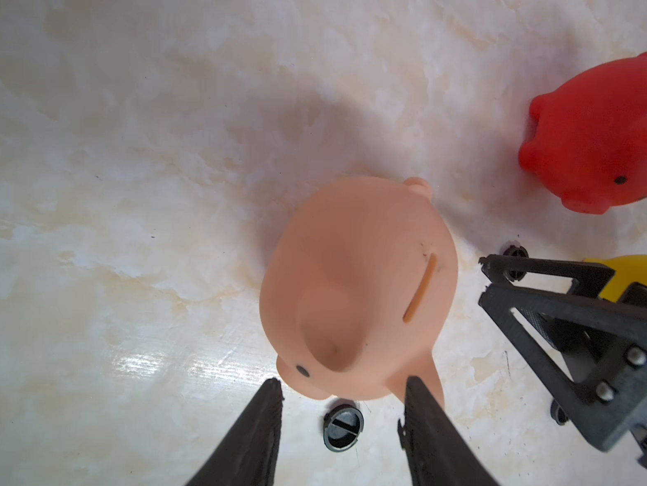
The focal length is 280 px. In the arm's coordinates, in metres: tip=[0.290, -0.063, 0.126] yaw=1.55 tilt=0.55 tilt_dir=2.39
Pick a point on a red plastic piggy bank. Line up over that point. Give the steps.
Red plastic piggy bank: at (616, 121)
Spot straight below the gripper: (279, 301)
Offset right in the image ≈ 0.238 m
Offset up in the image ≈ 0.124 m
Image right, in the arm's axes = (cos(yaw), sin(yaw)) = (cos(1.55), sin(1.55)) = (0.021, 1.000)
Image up, in the arm's axes = (-sin(yaw), cos(yaw)) = (-1.000, 0.021)
Move = offset right * image right + offset up * image up = 0.238 * (0.021, 1.000) + 0.124 * (-1.000, 0.021) = (-0.119, 0.241) m
Goal = tip + move = (0.290, -0.063) + (-0.119, 0.241) = (0.171, 0.178) m
Distance to move = sqrt((-0.119)^2 + 0.241^2) = 0.269 m
Lined up before moving (within 0.02 m)? 0.269 >= 0.02, so no
